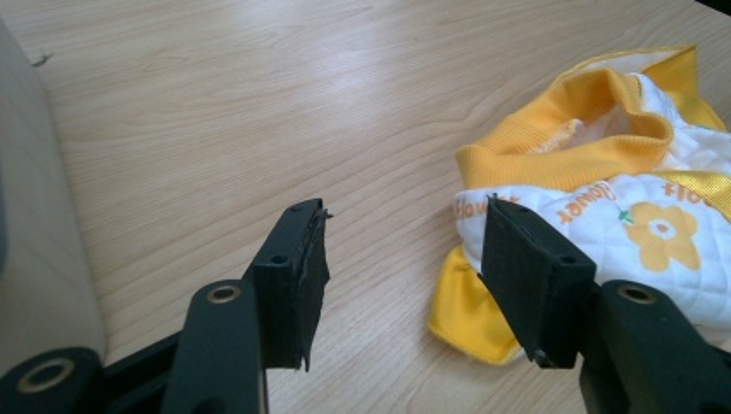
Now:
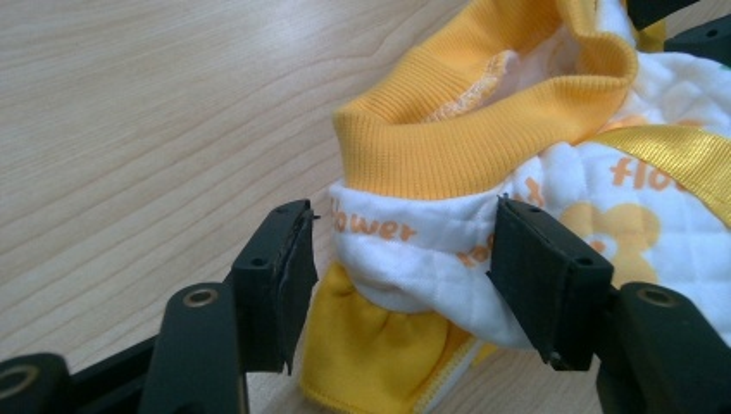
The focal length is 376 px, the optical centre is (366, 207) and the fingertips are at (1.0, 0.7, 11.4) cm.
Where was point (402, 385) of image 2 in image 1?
[500, 338]
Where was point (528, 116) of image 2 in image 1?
[596, 157]
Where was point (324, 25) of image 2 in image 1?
[427, 97]
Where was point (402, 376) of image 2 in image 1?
[500, 331]
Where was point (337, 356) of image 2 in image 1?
[456, 311]
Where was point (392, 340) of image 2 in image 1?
[491, 306]
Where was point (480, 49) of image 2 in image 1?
[555, 118]
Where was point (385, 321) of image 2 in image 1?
[490, 291]
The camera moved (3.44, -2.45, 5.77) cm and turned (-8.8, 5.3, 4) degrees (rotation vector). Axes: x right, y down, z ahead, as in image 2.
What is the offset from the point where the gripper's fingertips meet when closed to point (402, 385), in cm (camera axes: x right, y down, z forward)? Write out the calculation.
Same point in image 1: (500, 338)
Lens distortion: small
Without the rotation = (500, 338) rotated by (8.8, -5.3, -4) degrees = (464, 266)
Disparity in y = 266 - 385 = -119 px
Pixels from centre = 266 - 207 = 59 px
Depth = (focal length * move down - pixels from centre * move ahead) / disparity = (376 * (-2.45) - 59 * 5.77) / (-119) = (-921.2 - 340.43) / (-119) = -1261.63 / (-119) = 10.6 cm
Right of the camera = (x - centre x) * depth / focal length = (402 - 366) * 10.6 / 376 = 1.0 cm
Down from the camera = (y - centre y) * depth / focal length = (385 - 207) * 10.6 / 376 = 5.0 cm
Offset = (right, down, depth) - fingertips = (1.0, 5.0, 10.6) - (1.0, 0.7, 11.4) = (0.0, 4.3, -0.8) cm
Would the fingertips close on that exact spot? no
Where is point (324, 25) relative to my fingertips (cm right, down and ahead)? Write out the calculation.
Same point in image 1: (427, 97)
Lens distortion: small
Without the rotation = (427, 97) rotated by (8.8, -5.3, -4) degrees = (384, 29)
Disparity in x = 384 - 324 = 60 px
Pixels from centre = 384 - 366 = 18 px
Depth = (focal length * move right - pixels from centre * move ahead) / disparity = (376 * 3.44 - 18 * 5.77) / 60 = (1293.44 - 103.86) / 60 = 1189.58 / 60 = 19.8 cm
Right of the camera = (x - centre x) * depth / focal length = (324 - 366) * 19.8 / 376 = -2.2 cm
Down from the camera = (y - centre y) * depth / focal length = (25 - 207) * 19.8 / 376 = -9.6 cm
Offset = (right, down, depth) - fingertips = (-2.2, -9.6, 19.8) - (1.0, 0.7, 11.4) = (-3.2, -10.3, 8.4) cm
Would the fingertips close on that exact spot? no
